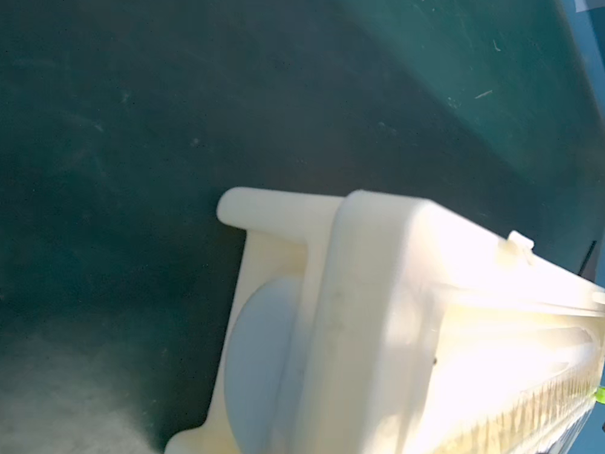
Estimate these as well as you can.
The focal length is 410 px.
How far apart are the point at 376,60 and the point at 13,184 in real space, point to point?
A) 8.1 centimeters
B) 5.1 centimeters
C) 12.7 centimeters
C) 12.7 centimeters
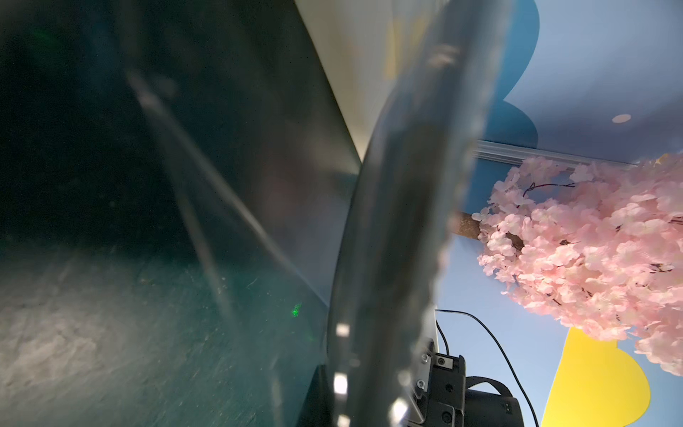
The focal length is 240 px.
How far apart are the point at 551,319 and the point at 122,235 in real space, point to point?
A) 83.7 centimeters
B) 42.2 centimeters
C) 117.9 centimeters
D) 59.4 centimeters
A) 83.7 centimeters
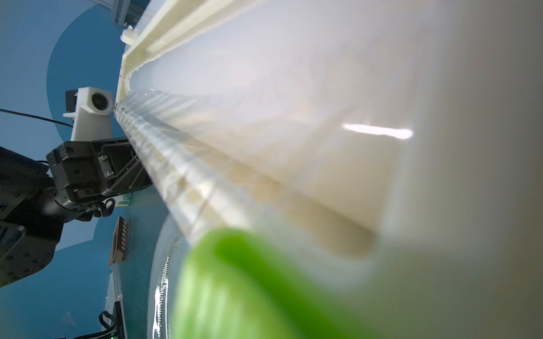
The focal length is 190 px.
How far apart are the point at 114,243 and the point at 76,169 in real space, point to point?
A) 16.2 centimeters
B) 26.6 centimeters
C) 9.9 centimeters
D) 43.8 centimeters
D) 43.8 centimeters
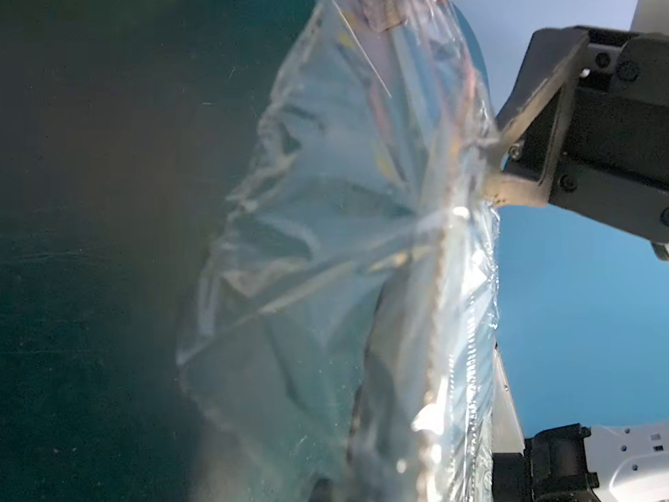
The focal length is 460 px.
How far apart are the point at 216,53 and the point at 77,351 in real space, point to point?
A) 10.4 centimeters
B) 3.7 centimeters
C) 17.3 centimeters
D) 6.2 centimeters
C) 17.3 centimeters
